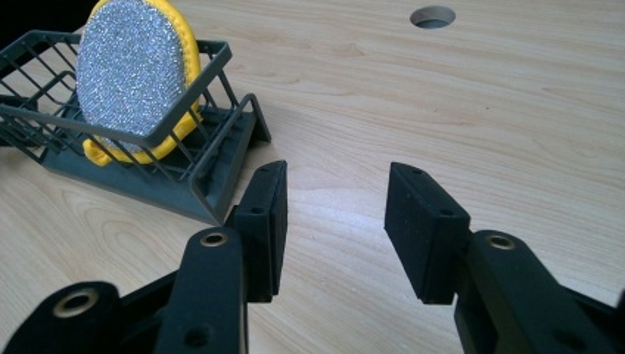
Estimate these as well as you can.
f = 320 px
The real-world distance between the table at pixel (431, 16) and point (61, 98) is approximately 0.484 m.
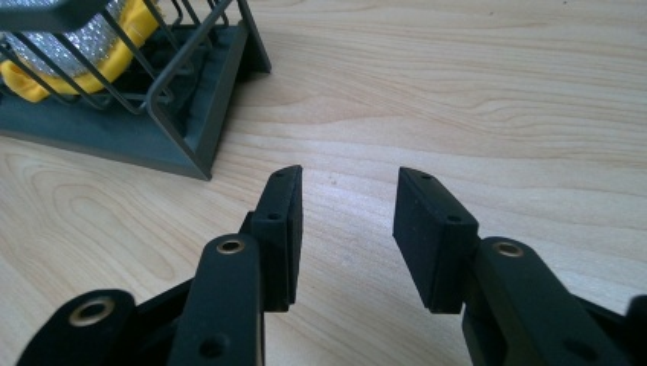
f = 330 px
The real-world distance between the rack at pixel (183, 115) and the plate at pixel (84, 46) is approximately 0.054 m.
